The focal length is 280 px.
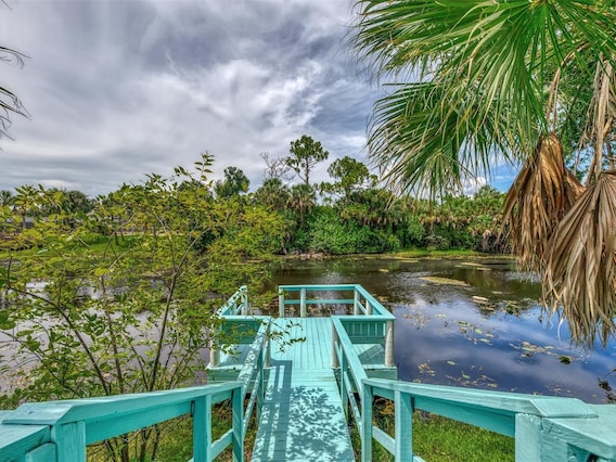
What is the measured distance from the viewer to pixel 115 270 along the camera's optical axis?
1925mm

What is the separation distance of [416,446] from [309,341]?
218 cm

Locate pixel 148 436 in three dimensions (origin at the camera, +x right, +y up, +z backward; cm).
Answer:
(-113, -145, -197)

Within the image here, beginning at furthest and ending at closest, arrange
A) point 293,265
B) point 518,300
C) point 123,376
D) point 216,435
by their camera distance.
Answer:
1. point 293,265
2. point 518,300
3. point 216,435
4. point 123,376

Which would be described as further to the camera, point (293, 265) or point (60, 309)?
point (293, 265)

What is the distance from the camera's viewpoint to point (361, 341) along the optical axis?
3.90 metres

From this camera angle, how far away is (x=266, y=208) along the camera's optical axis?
2519 millimetres

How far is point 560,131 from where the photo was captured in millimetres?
2857

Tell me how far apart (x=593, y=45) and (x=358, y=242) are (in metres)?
25.9

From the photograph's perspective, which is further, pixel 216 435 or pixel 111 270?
pixel 216 435

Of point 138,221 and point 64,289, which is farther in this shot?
point 138,221

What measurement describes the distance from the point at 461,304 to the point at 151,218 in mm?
10680

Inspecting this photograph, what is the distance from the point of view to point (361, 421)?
2.21 meters

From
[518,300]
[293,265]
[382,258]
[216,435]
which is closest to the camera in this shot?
[216,435]

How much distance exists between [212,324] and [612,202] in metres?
2.93

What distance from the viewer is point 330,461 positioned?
2.38 metres

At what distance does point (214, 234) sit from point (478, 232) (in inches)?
1177

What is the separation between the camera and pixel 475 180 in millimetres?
2686

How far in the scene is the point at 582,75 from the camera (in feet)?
8.01

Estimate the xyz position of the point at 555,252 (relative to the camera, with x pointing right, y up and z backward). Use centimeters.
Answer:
(178, -15, -209)

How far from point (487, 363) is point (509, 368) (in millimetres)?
347

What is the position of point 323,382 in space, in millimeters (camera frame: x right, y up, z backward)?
(196, -1956, -3680)

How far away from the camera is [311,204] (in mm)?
27782
